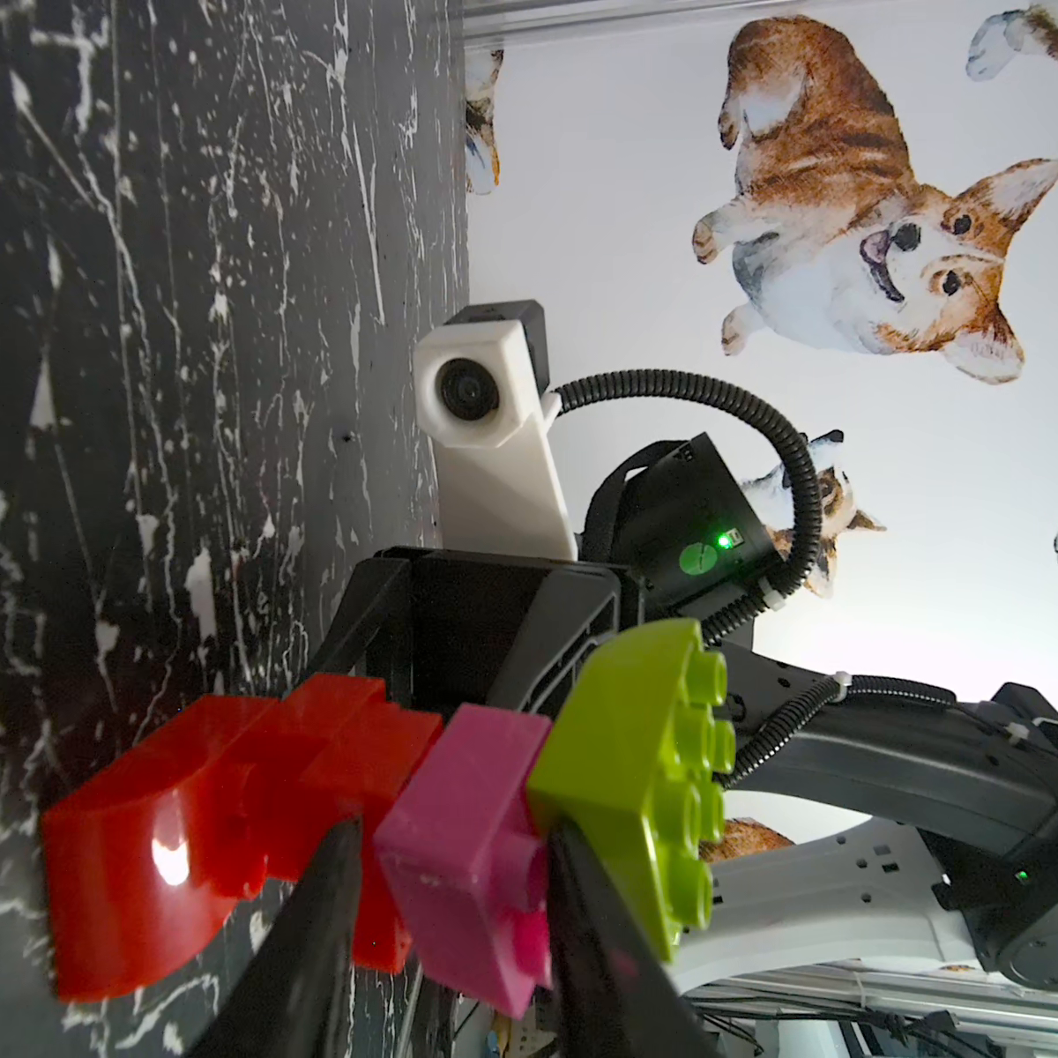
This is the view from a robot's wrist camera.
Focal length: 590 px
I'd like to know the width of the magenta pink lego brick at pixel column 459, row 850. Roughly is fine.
Around 24 millimeters, I'd say.

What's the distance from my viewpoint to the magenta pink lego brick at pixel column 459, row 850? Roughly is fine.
It's 83 millimeters away.

